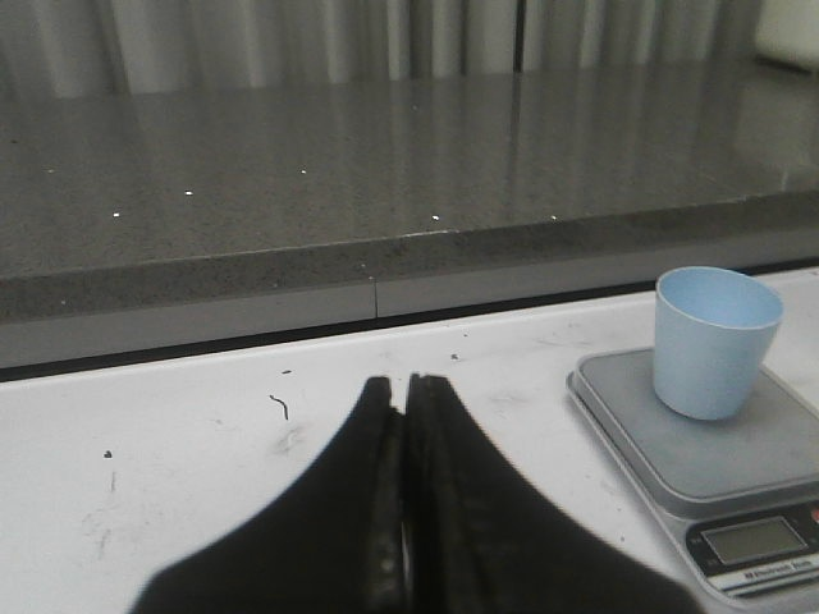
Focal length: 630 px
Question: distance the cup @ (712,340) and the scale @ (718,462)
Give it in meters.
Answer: It's about 0.077 m.

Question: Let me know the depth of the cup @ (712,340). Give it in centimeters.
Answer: Around 38.4 cm.

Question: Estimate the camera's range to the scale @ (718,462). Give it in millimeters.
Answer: The depth is 392 mm.

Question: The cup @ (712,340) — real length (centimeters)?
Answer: It comes to about 10.3 cm.

